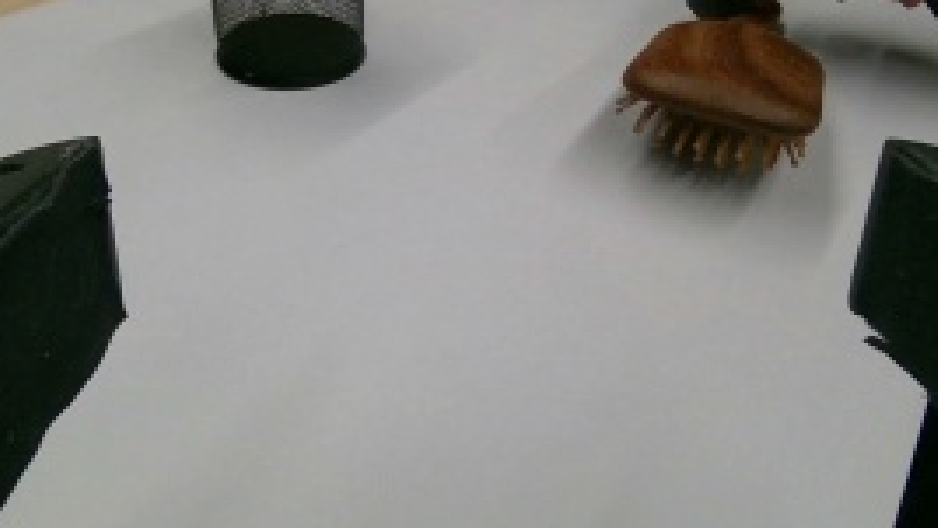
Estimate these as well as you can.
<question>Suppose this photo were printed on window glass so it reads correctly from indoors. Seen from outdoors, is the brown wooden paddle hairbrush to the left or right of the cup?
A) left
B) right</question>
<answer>A</answer>
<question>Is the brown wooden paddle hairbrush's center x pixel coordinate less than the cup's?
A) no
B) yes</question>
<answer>A</answer>
